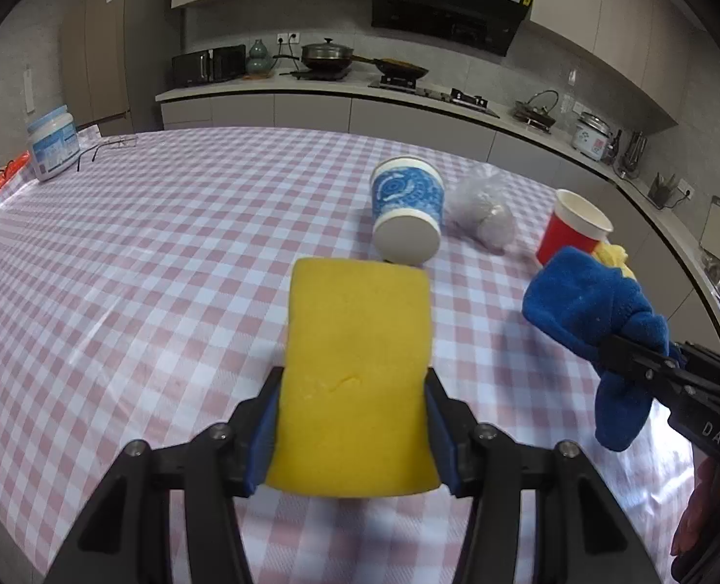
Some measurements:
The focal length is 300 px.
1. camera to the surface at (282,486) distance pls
8.4 centimeters.
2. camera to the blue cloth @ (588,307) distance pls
13.7 centimeters.
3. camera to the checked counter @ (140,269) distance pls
21.0 centimeters.
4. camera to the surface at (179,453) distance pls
6.3 centimeters.
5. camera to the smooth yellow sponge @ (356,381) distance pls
10.3 centimeters.
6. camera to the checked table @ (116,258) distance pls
21.4 centimeters.
